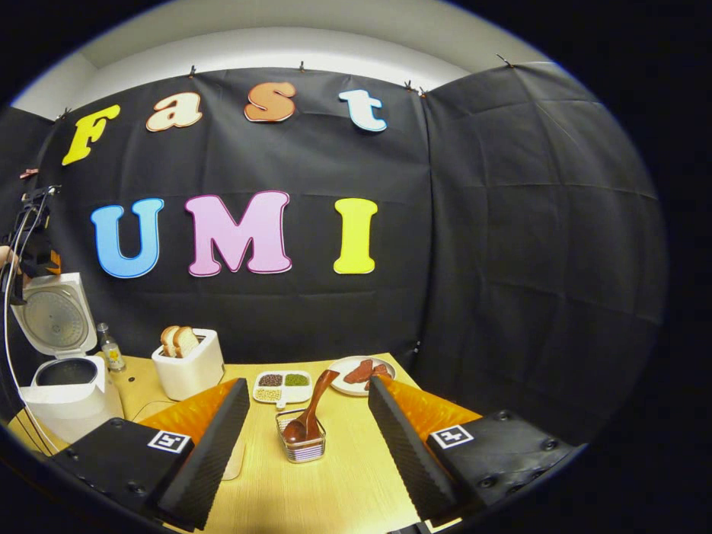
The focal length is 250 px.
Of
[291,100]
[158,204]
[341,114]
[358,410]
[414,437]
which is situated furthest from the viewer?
[341,114]

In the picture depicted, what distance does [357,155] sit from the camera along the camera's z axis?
0.898m

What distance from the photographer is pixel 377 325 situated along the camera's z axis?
98.0 cm

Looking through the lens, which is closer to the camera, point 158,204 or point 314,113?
point 158,204

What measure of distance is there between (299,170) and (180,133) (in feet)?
1.712

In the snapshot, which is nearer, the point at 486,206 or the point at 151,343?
the point at 151,343

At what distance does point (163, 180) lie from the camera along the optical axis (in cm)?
62.2

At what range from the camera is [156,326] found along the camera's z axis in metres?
0.653

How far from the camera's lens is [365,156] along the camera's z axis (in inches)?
35.86

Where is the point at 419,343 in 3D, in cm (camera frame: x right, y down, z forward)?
(31.7, 40.1, 108.5)

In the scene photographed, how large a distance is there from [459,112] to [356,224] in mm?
897

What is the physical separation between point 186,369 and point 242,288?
39.6 centimetres

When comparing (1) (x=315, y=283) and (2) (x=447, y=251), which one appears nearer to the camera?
(1) (x=315, y=283)

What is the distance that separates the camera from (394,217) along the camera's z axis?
3.193 ft

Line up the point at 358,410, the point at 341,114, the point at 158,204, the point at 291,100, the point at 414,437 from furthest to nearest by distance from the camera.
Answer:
the point at 341,114 > the point at 291,100 > the point at 158,204 > the point at 358,410 > the point at 414,437

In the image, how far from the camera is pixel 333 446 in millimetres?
379

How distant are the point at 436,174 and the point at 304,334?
0.990 meters

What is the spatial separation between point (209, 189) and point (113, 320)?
70.7 centimetres

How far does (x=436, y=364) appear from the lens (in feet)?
3.273

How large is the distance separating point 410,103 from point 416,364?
1501mm

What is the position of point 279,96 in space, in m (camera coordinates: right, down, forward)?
(-0.268, -0.827, 0.757)

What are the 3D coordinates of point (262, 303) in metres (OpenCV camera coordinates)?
(-0.325, 0.147, 0.802)

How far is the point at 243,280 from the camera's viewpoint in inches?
30.38
